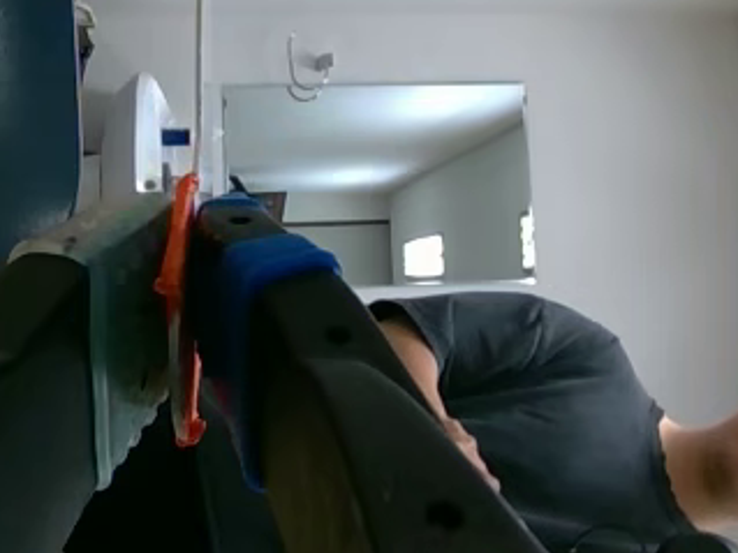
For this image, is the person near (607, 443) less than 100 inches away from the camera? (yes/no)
Yes.
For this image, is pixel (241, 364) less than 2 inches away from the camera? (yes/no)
No.
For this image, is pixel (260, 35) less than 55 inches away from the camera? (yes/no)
No.
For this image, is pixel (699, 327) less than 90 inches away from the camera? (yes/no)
No.
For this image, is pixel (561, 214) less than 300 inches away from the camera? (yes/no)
Yes.
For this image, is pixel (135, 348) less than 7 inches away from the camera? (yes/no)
Yes.
